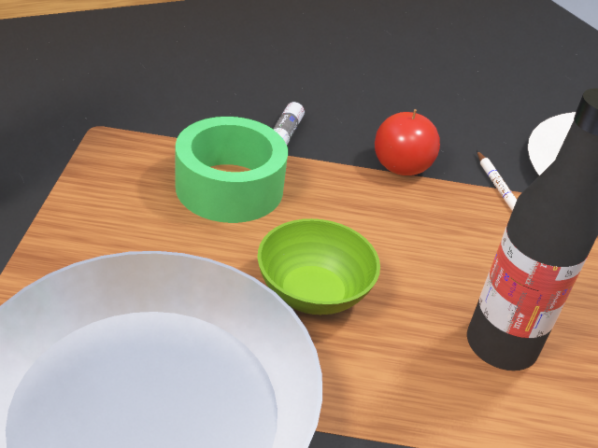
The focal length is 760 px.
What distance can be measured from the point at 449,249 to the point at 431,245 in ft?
0.058

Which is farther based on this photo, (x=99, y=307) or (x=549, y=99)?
(x=549, y=99)

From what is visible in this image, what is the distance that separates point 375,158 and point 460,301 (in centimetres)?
21.2

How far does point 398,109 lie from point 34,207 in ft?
1.392

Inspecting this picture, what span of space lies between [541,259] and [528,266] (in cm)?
1.2

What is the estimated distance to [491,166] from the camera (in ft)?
2.617

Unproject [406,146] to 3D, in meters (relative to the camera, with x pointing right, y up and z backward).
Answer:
(0.106, 0.077, -0.744)

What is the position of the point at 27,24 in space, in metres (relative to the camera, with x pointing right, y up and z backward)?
(-0.337, 0.248, -0.942)

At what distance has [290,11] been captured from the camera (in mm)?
1051

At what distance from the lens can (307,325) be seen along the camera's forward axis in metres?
0.615

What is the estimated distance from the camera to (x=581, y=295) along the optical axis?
0.677m

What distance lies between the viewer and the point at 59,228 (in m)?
0.669

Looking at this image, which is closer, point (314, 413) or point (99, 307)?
point (314, 413)

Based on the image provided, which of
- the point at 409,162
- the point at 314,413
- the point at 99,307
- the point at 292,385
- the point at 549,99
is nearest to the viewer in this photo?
the point at 314,413

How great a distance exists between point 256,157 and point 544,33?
0.558 meters

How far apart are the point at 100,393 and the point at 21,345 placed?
67 mm

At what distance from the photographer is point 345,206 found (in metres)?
0.736

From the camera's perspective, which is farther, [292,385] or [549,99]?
[549,99]

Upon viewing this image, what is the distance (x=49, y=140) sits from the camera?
0.766 metres

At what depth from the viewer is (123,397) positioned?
53.9 centimetres

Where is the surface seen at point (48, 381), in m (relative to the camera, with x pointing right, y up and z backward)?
(-0.179, -0.113, -0.542)

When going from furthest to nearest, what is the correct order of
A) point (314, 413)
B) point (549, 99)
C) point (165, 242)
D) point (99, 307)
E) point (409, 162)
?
point (549, 99) → point (409, 162) → point (165, 242) → point (99, 307) → point (314, 413)

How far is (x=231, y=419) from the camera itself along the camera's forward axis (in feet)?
1.753
